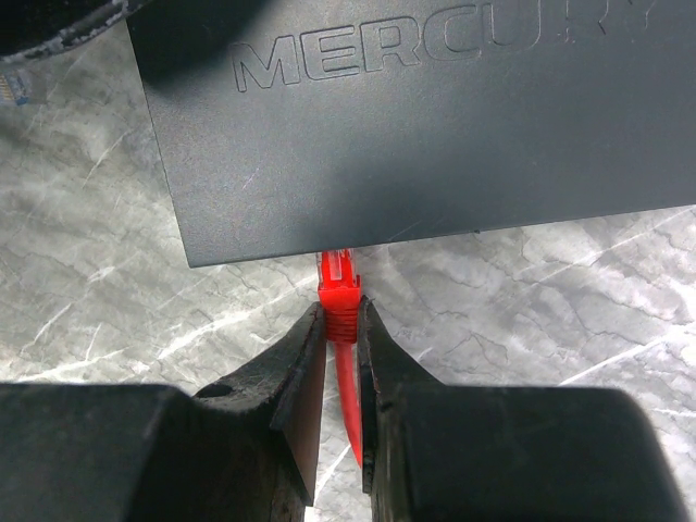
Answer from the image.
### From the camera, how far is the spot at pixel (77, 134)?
about 13.7 centimeters

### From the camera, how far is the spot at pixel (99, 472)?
about 3.0 centimeters

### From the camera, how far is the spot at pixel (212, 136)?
about 11.1 centimeters

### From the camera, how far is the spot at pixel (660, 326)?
about 14.9 centimeters

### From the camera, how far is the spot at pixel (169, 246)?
about 14.7 centimeters

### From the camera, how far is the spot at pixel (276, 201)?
about 11.5 centimeters

